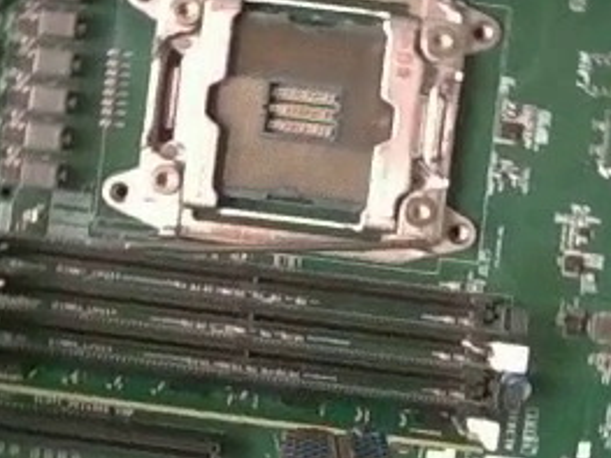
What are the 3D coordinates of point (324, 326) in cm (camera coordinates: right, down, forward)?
(0.5, 2.6, 25.3)

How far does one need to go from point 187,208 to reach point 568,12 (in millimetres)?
119

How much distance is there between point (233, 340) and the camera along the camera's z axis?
0.834 feet

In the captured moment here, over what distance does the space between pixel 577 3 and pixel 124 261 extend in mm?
144

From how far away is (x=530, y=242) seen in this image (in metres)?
0.257

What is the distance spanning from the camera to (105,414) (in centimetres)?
25.9

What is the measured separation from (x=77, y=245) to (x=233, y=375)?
2.19 inches

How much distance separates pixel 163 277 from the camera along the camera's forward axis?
0.833 ft

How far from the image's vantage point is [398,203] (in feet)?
0.823

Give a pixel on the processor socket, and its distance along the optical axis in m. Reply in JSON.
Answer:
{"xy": [291, 108], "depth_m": 0.252}

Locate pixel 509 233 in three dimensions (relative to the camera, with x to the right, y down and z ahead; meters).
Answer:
(0.057, 0.001, 0.257)

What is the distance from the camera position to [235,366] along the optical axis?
257mm

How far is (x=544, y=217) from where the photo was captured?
0.841ft

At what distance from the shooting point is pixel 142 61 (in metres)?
0.252
